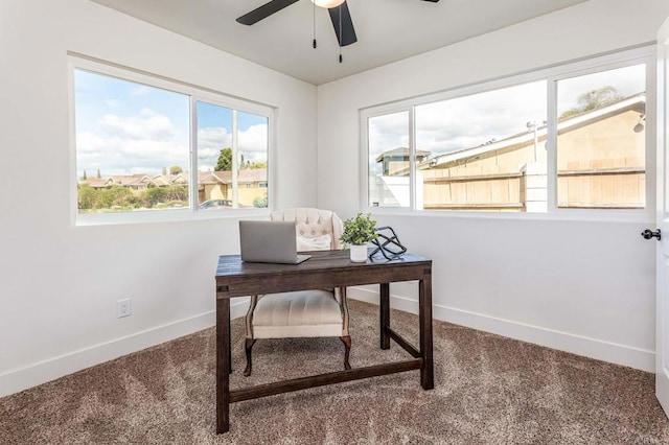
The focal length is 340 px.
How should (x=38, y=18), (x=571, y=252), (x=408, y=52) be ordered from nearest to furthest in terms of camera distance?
(x=38, y=18) < (x=571, y=252) < (x=408, y=52)

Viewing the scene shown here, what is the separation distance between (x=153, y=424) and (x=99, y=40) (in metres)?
2.45

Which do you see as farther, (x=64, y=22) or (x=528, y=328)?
(x=528, y=328)

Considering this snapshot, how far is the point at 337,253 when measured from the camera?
7.49 feet

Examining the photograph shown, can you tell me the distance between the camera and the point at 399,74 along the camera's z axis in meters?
3.37

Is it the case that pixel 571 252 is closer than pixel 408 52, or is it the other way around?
pixel 571 252

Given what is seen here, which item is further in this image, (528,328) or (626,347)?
(528,328)

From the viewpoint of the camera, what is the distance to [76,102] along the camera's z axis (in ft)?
7.66

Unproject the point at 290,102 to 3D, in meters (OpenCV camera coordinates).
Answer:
(-0.49, -1.33, 3.80)

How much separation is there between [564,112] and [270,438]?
2906 mm

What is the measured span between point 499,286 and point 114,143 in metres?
3.22

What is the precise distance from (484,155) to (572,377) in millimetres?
1807

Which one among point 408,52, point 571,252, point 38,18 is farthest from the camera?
point 408,52

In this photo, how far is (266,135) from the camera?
3689 mm

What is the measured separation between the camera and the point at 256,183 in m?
3.60

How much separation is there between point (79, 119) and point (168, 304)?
4.90 ft

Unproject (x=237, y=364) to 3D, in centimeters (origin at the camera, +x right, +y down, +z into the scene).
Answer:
(-66, 96, 232)

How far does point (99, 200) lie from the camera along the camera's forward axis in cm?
249

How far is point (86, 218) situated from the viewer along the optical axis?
240cm

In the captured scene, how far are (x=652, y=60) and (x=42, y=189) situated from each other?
3.93 meters

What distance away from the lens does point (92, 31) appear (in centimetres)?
230

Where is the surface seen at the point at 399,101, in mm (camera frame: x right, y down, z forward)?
(661, -1222, 3465)

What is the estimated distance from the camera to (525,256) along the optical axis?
8.88ft
